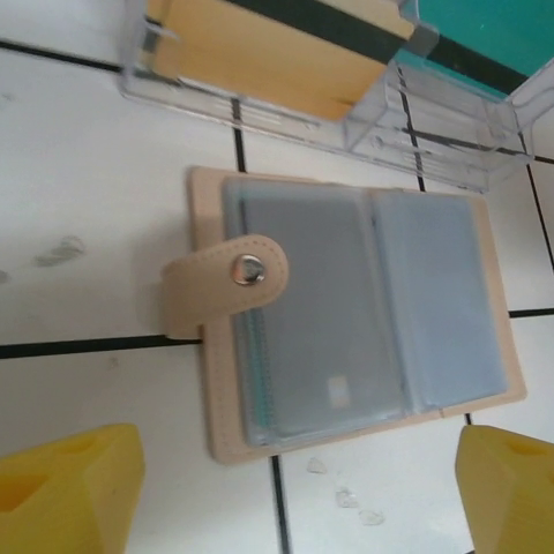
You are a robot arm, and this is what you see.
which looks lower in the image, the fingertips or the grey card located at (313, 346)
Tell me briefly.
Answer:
In the image, the fingertips appear lower than the grey card located at (313, 346).
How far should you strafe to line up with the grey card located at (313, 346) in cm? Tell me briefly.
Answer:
0.6 cm to the right or so.
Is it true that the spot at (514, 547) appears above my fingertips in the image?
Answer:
No.
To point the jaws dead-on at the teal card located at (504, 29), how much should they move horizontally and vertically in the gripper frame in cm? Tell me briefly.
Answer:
Correction is 9.1 cm to the right and 8.3 cm up.
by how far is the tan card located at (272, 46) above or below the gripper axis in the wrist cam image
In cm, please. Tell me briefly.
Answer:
Go 7.5 cm up.
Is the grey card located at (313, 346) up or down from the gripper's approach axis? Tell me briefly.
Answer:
It's down.
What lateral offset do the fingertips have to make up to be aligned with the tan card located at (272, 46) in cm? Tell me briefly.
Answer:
1.0 cm to the left.
